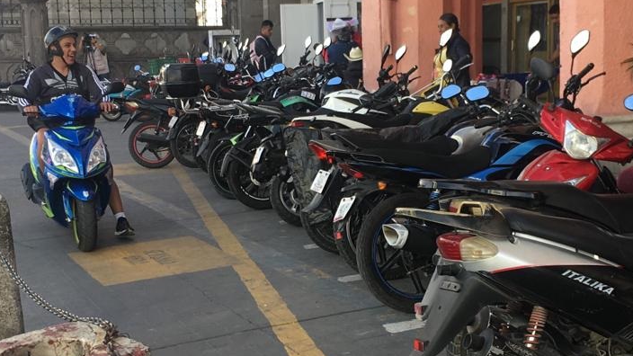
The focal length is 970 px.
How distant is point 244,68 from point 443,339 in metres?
12.0

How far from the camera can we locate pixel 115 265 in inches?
286

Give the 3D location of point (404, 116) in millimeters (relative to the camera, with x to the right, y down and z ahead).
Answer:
(647, -453, 7166)

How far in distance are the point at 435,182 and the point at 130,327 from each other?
100 inches

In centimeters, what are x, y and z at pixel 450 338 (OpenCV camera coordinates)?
(49, 58, 347)

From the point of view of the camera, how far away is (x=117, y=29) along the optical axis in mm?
26374

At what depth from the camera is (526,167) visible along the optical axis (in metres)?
5.22

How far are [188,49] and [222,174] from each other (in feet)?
59.4

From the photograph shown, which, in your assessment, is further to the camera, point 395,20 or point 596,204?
point 395,20

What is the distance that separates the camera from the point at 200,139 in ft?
34.9

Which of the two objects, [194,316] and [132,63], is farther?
[132,63]

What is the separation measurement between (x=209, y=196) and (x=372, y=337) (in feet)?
16.3

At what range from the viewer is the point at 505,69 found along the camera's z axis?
20.5 meters

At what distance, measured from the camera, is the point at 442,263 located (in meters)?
3.71

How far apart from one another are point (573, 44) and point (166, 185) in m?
6.00

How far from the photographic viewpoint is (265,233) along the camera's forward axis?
818 centimetres

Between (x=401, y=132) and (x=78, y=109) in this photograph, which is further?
(x=78, y=109)

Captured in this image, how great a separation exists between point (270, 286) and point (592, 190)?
94.0 inches

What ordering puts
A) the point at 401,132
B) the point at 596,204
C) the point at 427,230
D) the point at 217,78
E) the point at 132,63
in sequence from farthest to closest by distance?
the point at 132,63, the point at 217,78, the point at 401,132, the point at 427,230, the point at 596,204

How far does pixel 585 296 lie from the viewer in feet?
11.2

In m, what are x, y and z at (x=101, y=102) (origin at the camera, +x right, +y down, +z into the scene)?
(-1.81, -0.63, 8.17)

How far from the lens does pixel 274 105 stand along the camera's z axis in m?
8.63

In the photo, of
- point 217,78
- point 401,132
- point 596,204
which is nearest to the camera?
point 596,204
